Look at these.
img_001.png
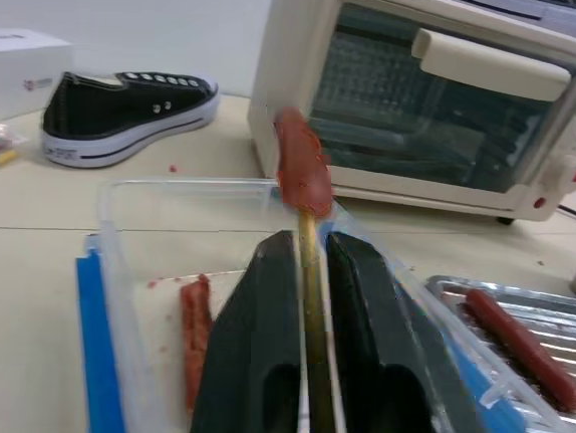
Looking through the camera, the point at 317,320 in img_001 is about 76 mm away.
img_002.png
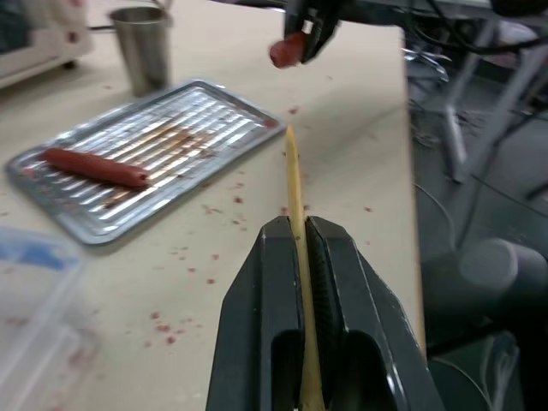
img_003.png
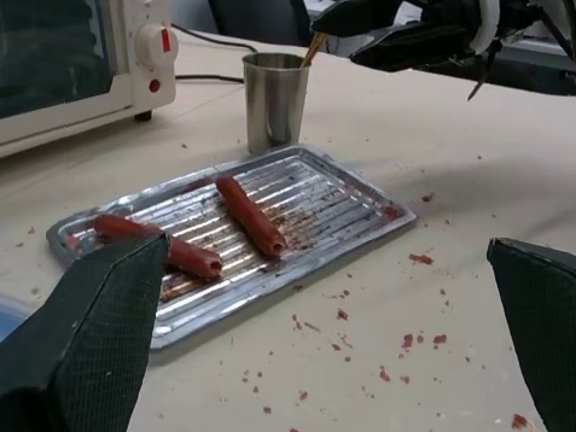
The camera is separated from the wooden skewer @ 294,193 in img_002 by 109 mm.
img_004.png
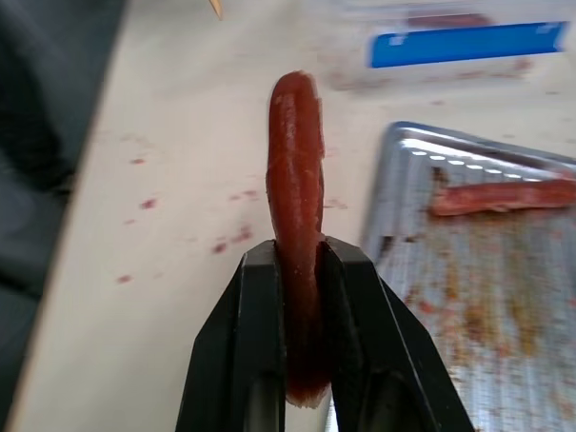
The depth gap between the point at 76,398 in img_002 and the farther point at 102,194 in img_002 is 105 mm.
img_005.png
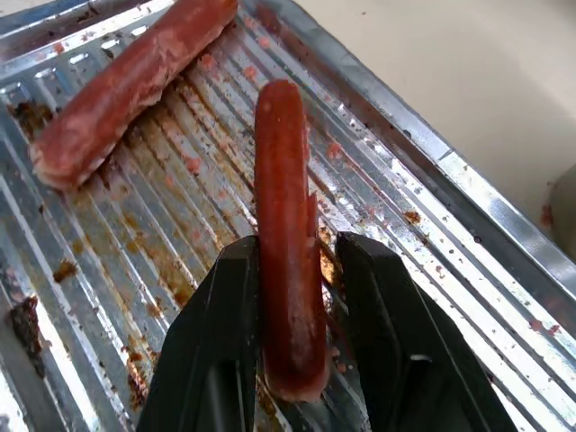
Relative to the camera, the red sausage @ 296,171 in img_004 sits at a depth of 86 mm.
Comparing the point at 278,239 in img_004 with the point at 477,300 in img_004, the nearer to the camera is the point at 278,239 in img_004.
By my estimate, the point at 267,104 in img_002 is 394 mm from the camera.
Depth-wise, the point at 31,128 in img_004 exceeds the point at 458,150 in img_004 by 600 mm.
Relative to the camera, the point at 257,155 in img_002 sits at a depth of 315 mm.
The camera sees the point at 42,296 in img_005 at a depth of 98 mm.
